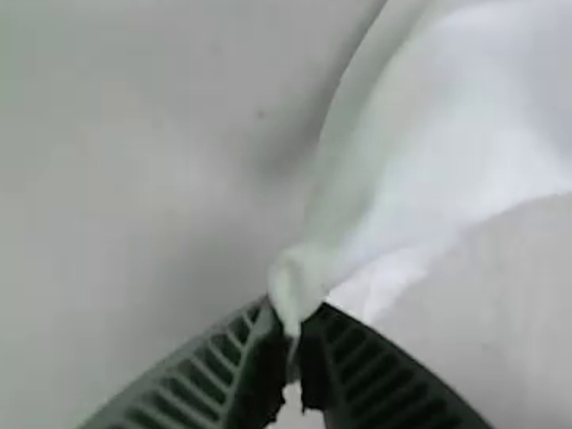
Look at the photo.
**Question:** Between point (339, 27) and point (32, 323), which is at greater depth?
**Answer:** point (32, 323)

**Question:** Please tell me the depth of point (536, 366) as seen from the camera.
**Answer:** approximately 249 mm

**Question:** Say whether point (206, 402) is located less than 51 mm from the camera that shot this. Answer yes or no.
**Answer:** no

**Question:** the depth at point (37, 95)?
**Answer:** approximately 269 mm

